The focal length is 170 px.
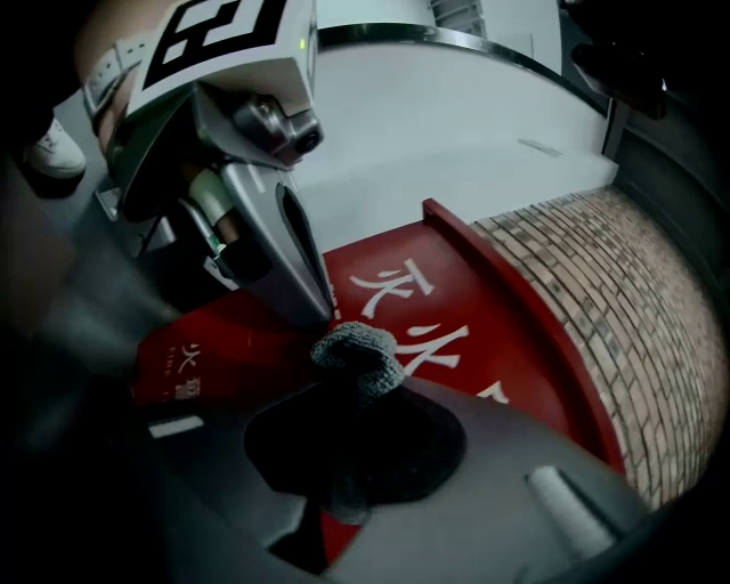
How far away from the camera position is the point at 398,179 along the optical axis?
0.36 meters

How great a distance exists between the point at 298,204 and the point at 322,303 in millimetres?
70

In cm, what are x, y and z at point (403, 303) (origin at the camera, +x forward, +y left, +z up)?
(13.4, -3.3, -1.3)

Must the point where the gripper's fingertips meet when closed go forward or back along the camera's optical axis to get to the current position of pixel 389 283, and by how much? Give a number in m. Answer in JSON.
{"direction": "forward", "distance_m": 0.042}

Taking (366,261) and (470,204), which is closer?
(366,261)

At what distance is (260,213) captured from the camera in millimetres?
59

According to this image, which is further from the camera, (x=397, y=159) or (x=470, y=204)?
(x=470, y=204)

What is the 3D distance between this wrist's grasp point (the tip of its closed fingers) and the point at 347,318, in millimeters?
42

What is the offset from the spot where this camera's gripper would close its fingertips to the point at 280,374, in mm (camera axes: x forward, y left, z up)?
(22, 62, -20)

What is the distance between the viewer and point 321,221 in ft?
1.18

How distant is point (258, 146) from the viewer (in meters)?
0.06

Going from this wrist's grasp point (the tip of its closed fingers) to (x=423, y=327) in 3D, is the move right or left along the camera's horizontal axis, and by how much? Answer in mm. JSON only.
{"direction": "right", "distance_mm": 52}

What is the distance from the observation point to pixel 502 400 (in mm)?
78

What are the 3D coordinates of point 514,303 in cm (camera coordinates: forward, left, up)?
(11.0, -12.1, -1.3)

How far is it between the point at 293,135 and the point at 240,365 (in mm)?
184

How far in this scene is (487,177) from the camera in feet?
1.28

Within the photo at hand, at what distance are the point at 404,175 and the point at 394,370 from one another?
424 mm

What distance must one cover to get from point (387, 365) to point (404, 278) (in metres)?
0.09

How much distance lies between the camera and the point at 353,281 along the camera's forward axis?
159mm

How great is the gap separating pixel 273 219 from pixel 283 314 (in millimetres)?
50

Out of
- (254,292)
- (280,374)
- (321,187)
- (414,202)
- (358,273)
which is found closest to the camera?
(254,292)

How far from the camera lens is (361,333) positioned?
101 millimetres

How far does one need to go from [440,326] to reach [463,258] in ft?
0.24

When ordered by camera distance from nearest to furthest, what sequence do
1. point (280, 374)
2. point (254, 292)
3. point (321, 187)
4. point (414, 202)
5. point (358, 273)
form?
point (254, 292) → point (280, 374) → point (358, 273) → point (321, 187) → point (414, 202)

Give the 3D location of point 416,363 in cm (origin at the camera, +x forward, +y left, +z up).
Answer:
(10.6, -3.7, -5.0)

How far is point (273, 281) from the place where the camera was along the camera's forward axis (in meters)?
0.07
